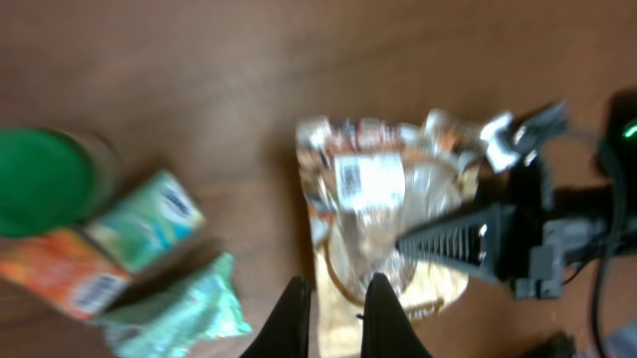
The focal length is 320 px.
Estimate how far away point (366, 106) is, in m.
0.347
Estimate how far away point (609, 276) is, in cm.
54.9
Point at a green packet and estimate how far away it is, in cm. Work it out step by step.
Location: (155, 218)
Opposite edges: (107, 253), (186, 194)
Span in the image = √((186 - 107)² + (253 - 194)²) = 99 px
Physical span ≈ 7.5 cm
Distance from the camera = focal length · physical span / span in the image = 320 · 7.5 / 99 = 24.2 cm
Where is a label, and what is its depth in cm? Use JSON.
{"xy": [379, 187], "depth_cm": 25.8}
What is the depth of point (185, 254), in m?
0.300
